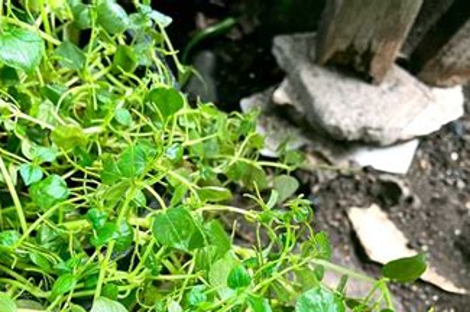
Can u tell how long the fallen dried leaf near (389, 243) is
Options: 21.1 centimetres | 4.5 centimetres | 9.7 centimetres
Answer:
9.7 centimetres
Length of the stone near (360, 98)?
Options: 23.9 centimetres | 12.1 centimetres
Answer:
12.1 centimetres
